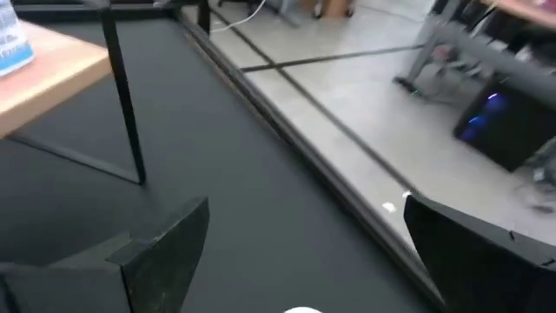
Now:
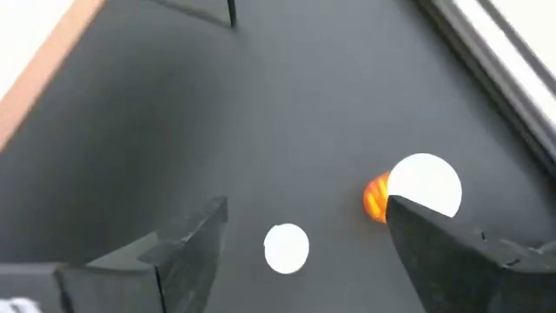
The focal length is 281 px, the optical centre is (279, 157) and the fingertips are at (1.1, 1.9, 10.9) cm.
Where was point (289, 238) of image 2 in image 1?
out of view
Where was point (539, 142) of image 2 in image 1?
[428, 288]
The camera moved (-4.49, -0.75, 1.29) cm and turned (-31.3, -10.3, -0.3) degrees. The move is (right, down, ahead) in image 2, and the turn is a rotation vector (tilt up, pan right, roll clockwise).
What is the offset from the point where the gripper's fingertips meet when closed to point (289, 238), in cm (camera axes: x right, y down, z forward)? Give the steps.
In image 1: out of view, so can't triangulate
Depth by eye ≈ 16.9 cm
Right of the camera = (x - centre x) · depth / focal length = (289 - 279) · 16.9 / 281 = 0.6 cm
Down from the camera = (y - centre y) · depth / focal length = (238 - 157) · 16.9 / 281 = 4.9 cm
Offset = (right, down, depth) - fingertips = (0.6, 4.9, 16.9) - (1.1, 1.9, 10.9) = (-0.5, 3.0, 6.0) cm
Between the fingers? no
